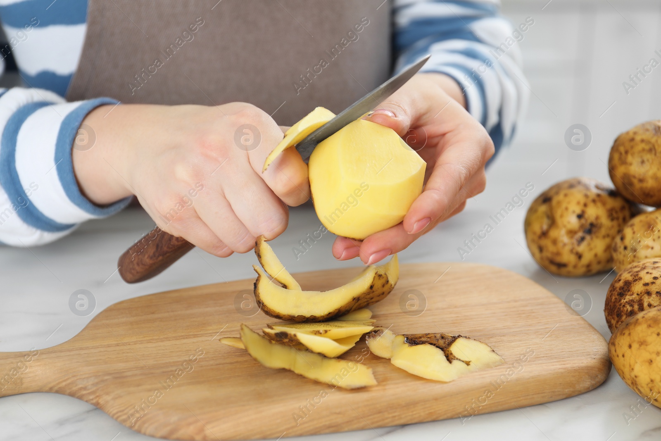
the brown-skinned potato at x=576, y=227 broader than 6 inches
nope
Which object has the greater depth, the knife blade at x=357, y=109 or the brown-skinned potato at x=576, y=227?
the brown-skinned potato
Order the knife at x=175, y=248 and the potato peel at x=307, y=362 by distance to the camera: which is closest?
the potato peel
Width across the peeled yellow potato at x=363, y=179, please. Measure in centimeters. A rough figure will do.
6 centimeters
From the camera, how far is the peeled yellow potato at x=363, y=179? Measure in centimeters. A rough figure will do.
39 centimeters
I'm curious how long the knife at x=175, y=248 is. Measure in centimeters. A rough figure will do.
23 centimeters
